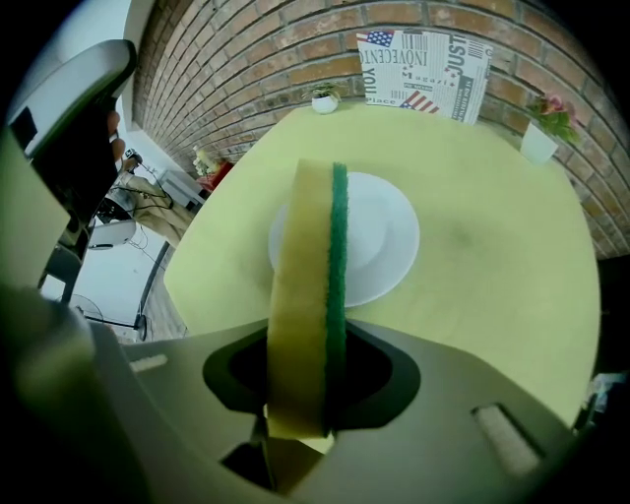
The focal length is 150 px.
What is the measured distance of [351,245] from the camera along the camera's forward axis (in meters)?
0.144

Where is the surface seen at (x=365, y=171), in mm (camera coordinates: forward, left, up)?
(181, -67, 100)

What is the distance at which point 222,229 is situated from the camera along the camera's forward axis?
21.6 centimetres

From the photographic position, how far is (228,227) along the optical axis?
0.213 metres

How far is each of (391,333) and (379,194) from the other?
0.135m

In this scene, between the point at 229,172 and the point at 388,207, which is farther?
the point at 229,172

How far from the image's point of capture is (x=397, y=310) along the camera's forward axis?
111mm

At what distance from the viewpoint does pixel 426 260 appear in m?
0.118

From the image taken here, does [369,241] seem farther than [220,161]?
No

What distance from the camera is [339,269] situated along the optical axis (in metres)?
0.090

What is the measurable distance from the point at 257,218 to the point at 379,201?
0.160 metres

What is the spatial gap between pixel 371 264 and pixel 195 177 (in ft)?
7.711

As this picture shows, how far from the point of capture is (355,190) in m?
0.164

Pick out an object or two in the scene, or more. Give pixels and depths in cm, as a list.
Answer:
- plate (383, 236): 13.6 cm

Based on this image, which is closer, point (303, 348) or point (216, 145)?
point (303, 348)

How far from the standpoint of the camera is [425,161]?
0.527 ft

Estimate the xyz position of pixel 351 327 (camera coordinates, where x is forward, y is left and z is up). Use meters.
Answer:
(0.083, -0.022, -0.049)

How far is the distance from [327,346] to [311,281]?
0.038 meters
